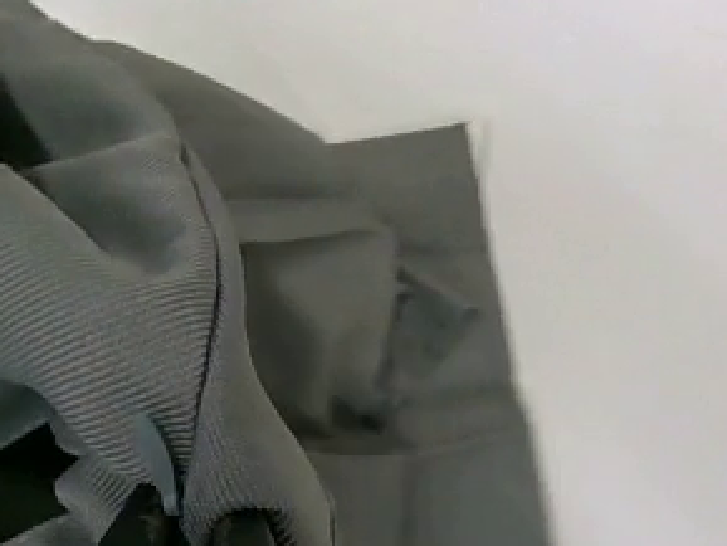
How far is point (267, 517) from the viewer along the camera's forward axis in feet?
0.416

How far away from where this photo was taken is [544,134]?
39.6cm

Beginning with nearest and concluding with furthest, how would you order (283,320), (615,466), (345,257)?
1. (283,320)
2. (345,257)
3. (615,466)

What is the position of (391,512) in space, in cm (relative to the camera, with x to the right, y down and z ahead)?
(1.0, 8.5, 35.0)

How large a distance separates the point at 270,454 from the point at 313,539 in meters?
0.014

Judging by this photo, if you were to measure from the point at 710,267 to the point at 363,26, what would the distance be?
0.532 ft

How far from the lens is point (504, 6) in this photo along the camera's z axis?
399 millimetres

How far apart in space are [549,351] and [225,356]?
266 mm

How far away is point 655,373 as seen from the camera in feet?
1.281

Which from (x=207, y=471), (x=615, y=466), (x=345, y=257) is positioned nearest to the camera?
(x=207, y=471)

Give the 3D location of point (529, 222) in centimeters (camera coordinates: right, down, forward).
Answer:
(6.2, -1.8, 39.1)

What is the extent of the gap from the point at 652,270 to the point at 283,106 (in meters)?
0.155

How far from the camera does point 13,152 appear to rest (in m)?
0.169

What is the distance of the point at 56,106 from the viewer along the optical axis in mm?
164

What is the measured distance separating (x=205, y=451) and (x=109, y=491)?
26mm

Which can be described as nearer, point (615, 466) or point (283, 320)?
point (283, 320)

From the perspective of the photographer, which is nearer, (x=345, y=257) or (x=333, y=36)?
(x=345, y=257)

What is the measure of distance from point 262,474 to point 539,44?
0.303 metres

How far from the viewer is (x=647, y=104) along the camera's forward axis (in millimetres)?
402

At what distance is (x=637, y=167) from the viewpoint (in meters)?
0.399

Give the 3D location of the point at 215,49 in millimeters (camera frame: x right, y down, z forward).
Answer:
(-57, -85, 383)

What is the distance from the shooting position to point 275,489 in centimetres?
13.0

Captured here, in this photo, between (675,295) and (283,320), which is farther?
(675,295)
